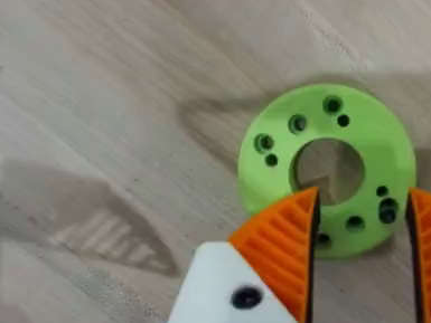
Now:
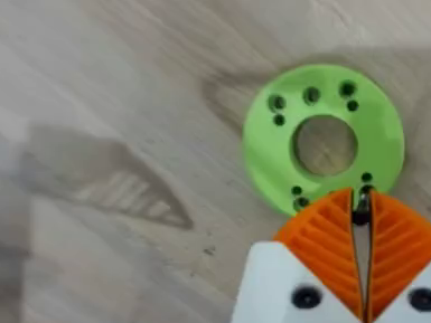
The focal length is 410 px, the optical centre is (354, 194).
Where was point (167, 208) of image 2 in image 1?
[150, 252]
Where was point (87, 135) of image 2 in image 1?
[66, 173]
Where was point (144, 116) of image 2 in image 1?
[129, 152]
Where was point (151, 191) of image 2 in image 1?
[133, 234]
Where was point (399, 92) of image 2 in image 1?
[407, 127]
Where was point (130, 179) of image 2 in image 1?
[110, 221]
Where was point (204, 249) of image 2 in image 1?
hidden
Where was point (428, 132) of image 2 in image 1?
out of view
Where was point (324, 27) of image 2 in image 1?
[327, 59]
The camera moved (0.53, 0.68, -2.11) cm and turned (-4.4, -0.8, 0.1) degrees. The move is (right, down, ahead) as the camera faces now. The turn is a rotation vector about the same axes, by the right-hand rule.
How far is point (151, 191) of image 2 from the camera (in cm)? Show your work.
In image 1: (133, 234)
Lens distortion: small
Without the rotation = (133, 234) rotated by (4.4, 0.8, -0.1) degrees = (141, 203)
Shift in y = 203 - 191 = 12 px
Pixels from centre = 203 - 194 = 9 px
Depth = (focal length × move down - pixels from centre × move ahead) / shift = (410 × 0.68 - 9 × (-2.11)) / 12 = (278.8 - (-18.99)) / 12 = 297.79 / 12 = 24.8 cm
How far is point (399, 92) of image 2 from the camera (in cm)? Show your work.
In image 1: (407, 127)
Lens distortion: small
Without the rotation = (407, 127) rotated by (4.4, 0.8, -0.1) degrees = (414, 94)
Shift in x = 414 - 399 = 15 px
Pixels from centre = 414 - 354 = 60 px
Depth = (focal length × move right - pixels from centre × move ahead) / shift = (410 × 0.53 - 60 × (-2.11)) / 15 = (217.3 - (-126.6)) / 15 = 343.9 / 15 = 22.9 cm
